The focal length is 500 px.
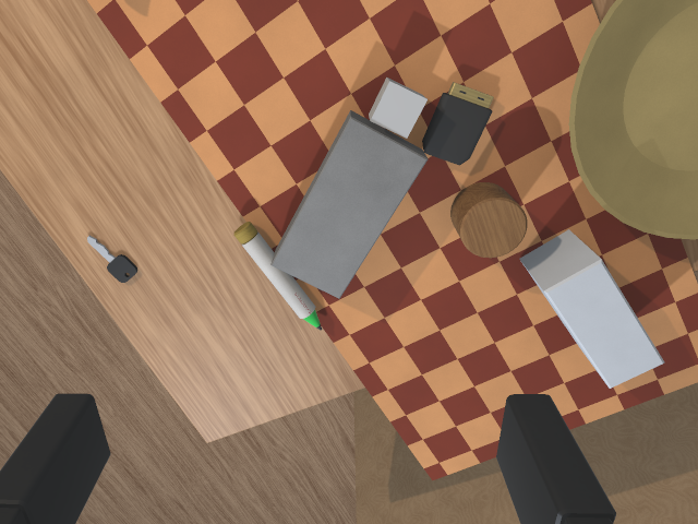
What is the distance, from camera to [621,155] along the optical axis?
0.327m

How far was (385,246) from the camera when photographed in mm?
361

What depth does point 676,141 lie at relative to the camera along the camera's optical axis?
12.94 inches

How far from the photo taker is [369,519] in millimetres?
741

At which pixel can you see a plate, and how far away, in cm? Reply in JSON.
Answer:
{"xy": [676, 116], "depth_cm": 32.2}

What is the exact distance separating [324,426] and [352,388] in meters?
1.085

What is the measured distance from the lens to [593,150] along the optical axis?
31.7 centimetres

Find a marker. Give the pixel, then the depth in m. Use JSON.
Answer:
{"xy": [277, 276], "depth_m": 0.355}

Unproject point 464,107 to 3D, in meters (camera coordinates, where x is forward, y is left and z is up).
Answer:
(0.312, -0.069, 0.094)

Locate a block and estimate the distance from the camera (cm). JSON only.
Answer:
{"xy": [348, 204], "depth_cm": 31.8}

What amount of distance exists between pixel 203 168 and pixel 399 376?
0.223m

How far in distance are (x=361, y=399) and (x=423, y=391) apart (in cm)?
58.9

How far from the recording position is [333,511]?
1.585m

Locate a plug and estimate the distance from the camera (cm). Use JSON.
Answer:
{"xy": [457, 123], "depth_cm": 31.6}

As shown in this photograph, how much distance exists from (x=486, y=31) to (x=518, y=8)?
20mm

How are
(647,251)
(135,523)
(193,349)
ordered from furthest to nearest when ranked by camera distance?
(135,523), (193,349), (647,251)

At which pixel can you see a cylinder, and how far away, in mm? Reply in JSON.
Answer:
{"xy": [488, 219], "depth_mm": 316}

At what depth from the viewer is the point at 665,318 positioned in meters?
0.388

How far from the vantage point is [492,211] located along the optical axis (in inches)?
12.34

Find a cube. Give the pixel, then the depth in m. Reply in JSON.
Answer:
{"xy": [397, 107], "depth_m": 0.297}

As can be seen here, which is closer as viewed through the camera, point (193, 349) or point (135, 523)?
point (193, 349)

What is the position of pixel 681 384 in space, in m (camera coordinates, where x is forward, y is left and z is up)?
(0.413, -0.257, -0.096)
